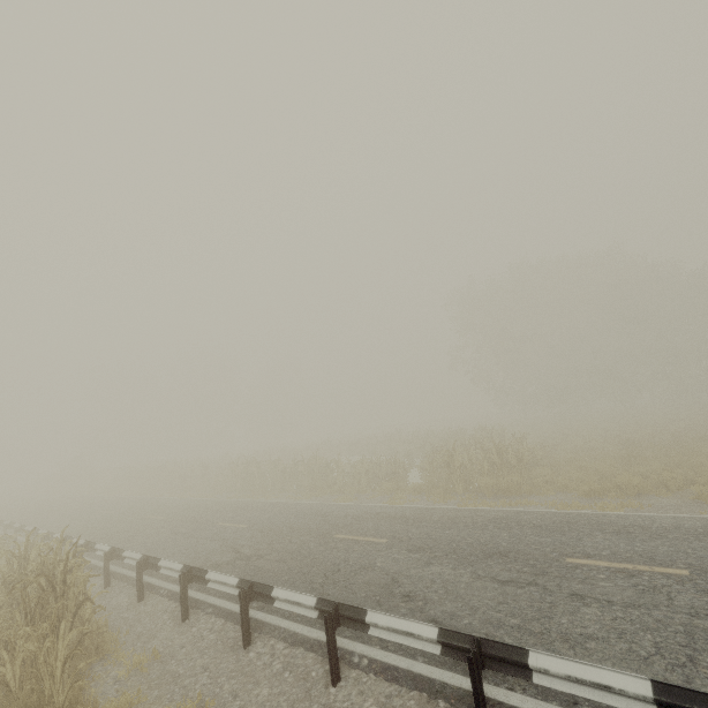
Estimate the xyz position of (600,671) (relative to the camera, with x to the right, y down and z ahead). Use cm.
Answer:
(230, 298, 351)

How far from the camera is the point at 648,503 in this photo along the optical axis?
10.4 metres

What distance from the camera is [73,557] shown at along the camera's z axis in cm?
729

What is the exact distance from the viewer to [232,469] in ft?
78.0

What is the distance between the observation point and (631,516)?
9185 millimetres

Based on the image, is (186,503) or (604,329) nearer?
(186,503)

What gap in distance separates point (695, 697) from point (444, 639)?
7.30 feet

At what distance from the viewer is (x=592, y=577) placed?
636 centimetres

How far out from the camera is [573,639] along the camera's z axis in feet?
16.3

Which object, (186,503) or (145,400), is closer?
(186,503)

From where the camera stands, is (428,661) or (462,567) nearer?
(428,661)

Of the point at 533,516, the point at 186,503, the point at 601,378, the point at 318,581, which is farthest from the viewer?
the point at 601,378

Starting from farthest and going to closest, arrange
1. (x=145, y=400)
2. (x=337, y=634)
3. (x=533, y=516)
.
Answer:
(x=145, y=400)
(x=533, y=516)
(x=337, y=634)

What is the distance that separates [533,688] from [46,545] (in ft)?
32.1

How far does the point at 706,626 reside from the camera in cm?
480

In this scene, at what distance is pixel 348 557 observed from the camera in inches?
345

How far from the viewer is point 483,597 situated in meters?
6.23
